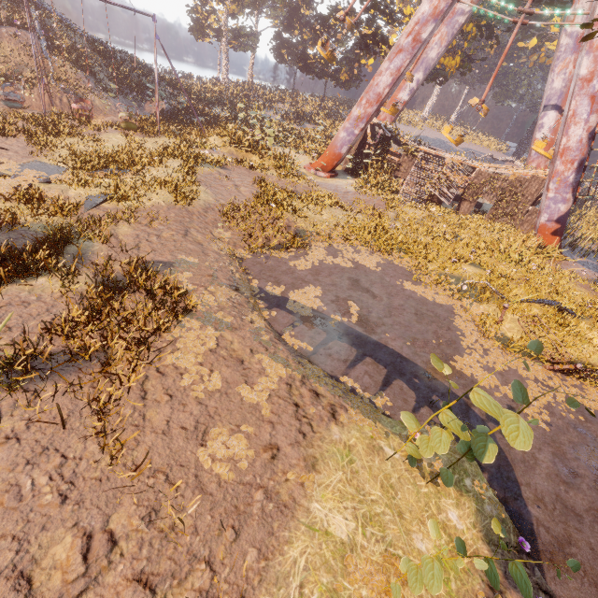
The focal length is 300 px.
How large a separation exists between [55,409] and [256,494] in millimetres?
3297

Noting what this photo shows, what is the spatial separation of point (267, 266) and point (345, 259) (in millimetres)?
3574

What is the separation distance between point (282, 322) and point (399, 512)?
4838mm

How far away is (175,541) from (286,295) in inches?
255

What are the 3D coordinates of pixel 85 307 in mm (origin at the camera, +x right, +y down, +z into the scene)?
(-4262, 177, 5969)

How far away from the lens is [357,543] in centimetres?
414

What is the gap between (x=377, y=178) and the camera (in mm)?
20188

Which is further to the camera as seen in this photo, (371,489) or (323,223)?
(323,223)

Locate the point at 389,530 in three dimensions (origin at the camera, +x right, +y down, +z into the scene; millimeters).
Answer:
(1349, 3459, 4473)

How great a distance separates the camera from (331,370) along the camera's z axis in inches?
284

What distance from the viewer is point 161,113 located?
26.6m

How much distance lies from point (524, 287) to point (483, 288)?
1781 mm

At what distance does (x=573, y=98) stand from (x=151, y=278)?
70.6 ft

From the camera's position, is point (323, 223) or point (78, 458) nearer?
point (78, 458)

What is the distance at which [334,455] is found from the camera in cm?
509

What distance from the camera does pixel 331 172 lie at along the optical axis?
72.1 feet

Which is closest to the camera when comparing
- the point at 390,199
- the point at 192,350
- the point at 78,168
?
the point at 192,350

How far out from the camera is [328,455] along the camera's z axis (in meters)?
5.06

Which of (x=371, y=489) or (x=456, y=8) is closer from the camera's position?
(x=371, y=489)

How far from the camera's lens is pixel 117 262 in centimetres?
778

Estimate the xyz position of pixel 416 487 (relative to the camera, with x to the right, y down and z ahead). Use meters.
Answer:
(2.05, 3.29, 5.23)

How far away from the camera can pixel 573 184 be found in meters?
16.3

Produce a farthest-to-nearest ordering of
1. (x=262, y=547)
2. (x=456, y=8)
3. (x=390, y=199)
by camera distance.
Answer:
(x=456, y=8) > (x=390, y=199) > (x=262, y=547)
